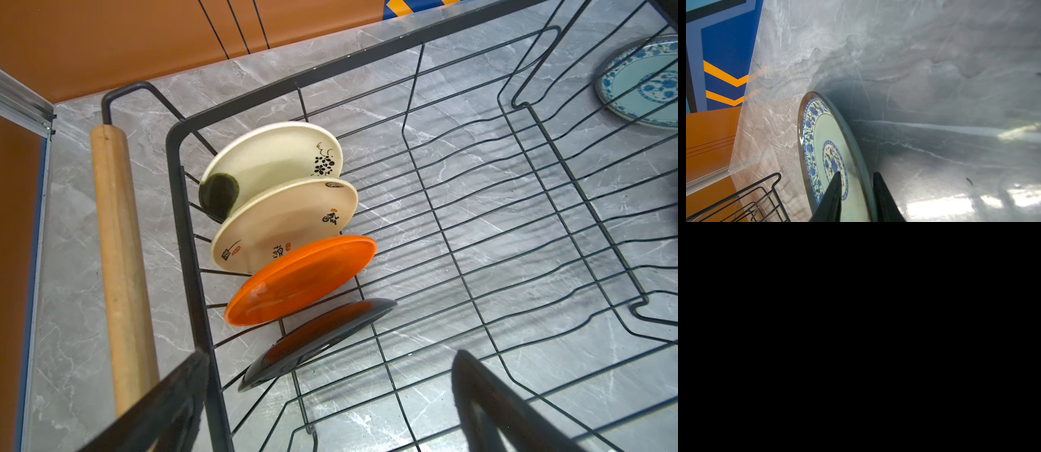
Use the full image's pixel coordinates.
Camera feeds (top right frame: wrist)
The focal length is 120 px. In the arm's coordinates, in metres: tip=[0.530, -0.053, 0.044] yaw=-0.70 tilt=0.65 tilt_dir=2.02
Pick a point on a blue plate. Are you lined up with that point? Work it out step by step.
Blue plate: pixel (824, 134)
Where the gripper would land if lowered straight down: (874, 159)
Gap right in the picture ≈ -0.053 m
Gap up in the picture ≈ 0.014 m
Picture right, in the arm's axes = (cos(yaw), sin(yaw)) = (cos(-0.70), sin(-0.70)) = (0.765, -0.644)
Picture up, in the arm's axes = (-sin(yaw), cos(yaw)) = (0.644, 0.765)
Move = gap right × picture right + gap up × picture up = -0.053 × (0.765, -0.644) + 0.014 × (0.644, 0.765) = (-0.032, 0.045) m
New position = tip + move = (0.530, -0.053) + (-0.032, 0.045) = (0.498, -0.008) m
Length of the move = √((-0.032)² + 0.045²) = 0.055 m
Lined up (within 0.02 m)? 0.055 ≥ 0.02, so no
